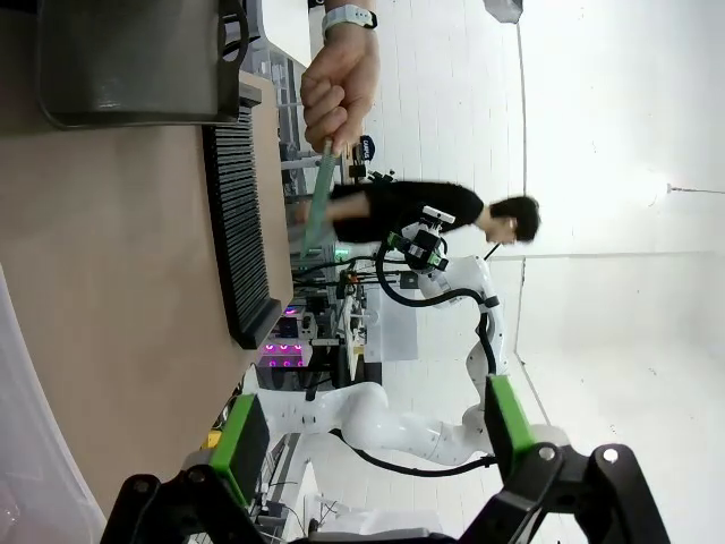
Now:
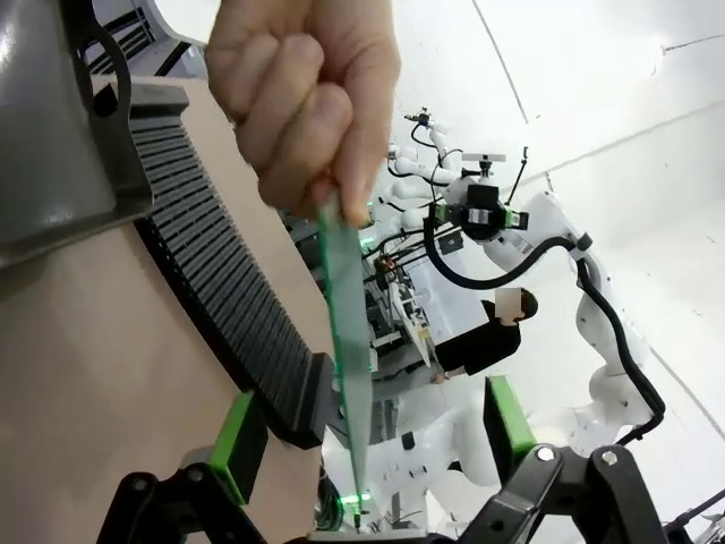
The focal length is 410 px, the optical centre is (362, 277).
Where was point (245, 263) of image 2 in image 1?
[253, 219]
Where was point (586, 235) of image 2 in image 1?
[495, 297]
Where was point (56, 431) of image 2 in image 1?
[138, 250]
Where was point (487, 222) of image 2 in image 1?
[420, 257]
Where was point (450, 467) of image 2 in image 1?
[334, 431]
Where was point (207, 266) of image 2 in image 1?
[234, 209]
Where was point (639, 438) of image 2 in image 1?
[486, 466]
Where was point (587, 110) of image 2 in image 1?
[584, 217]
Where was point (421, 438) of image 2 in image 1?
[320, 397]
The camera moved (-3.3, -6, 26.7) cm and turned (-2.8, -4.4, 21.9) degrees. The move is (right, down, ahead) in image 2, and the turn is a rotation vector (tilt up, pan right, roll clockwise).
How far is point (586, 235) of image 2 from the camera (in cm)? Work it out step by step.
Same point in image 1: (495, 297)
Lens distortion: too large to triangulate
Depth by eye ≈ 70.6 cm
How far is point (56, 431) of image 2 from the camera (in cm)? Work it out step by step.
Same point in image 1: (138, 250)
Lens distortion: too large to triangulate
Depth by eye ≈ 20.7 cm
